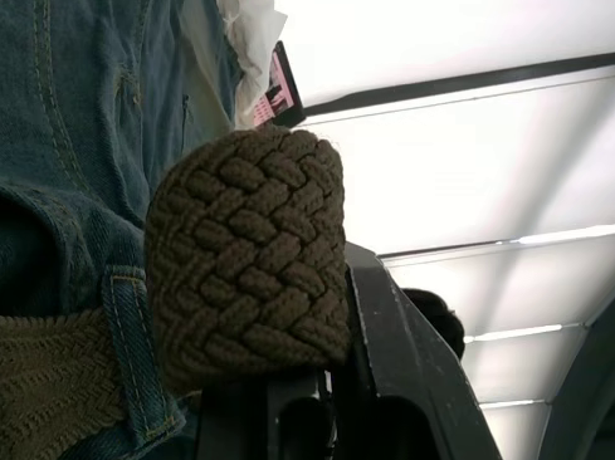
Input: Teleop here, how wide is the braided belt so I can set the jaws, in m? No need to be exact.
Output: 0.03 metres
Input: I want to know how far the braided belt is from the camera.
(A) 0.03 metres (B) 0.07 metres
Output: B
